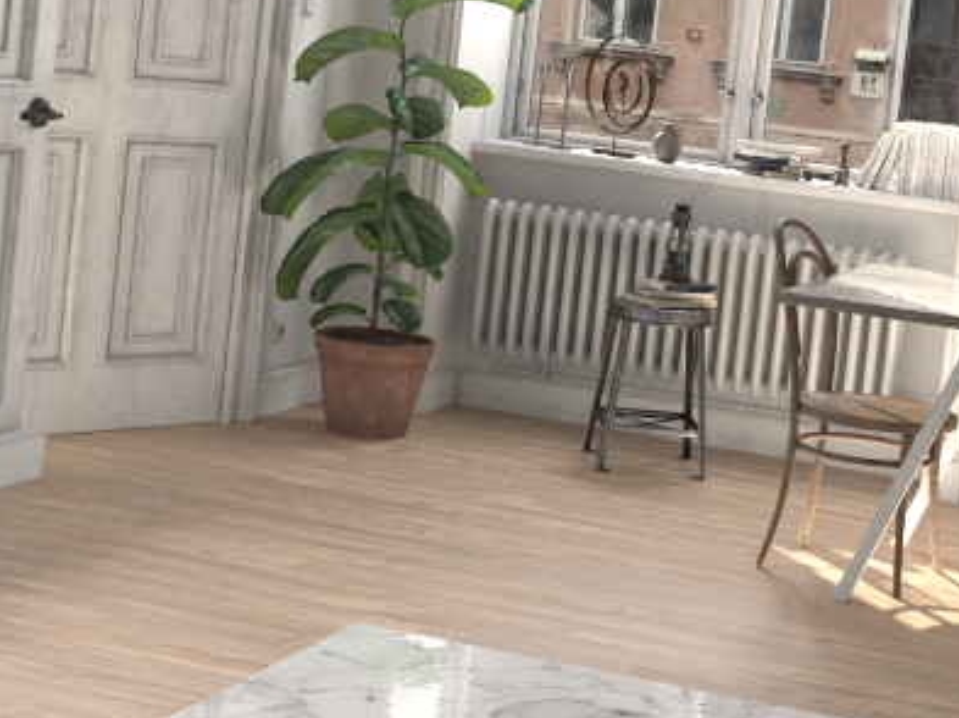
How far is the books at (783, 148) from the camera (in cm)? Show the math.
Opposite edges: (735, 146), (822, 153)
True size ≈ 30.2 cm
Size in the image = √((822 - 735)² + (153 - 146)²) = 87 px
Focal length ≈ 2160 px
Distance = focal length · true size / size in the image = 2160 · 30.2 / 87 = 749.8 cm
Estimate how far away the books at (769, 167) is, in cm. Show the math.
Opposite edges: (734, 164), (805, 171)
True size ≈ 24.5 cm
Size in the image = √((805 - 734)² + (171 - 164)²) = 71 px
Distance = focal length · true size / size in the image = 2160 · 24.5 / 71 = 745.4 cm
